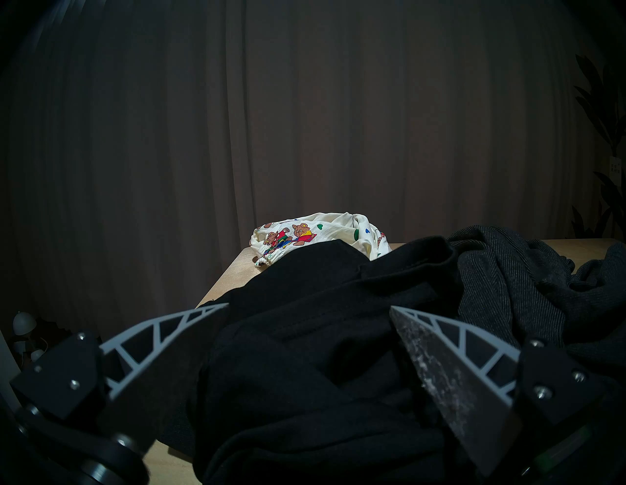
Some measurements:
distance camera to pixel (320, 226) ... 332 mm
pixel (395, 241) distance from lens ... 1069 mm
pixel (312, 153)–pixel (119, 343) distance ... 995 mm
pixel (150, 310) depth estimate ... 1183 mm
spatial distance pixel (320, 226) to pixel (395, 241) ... 827 mm
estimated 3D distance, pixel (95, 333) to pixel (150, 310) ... 552 mm
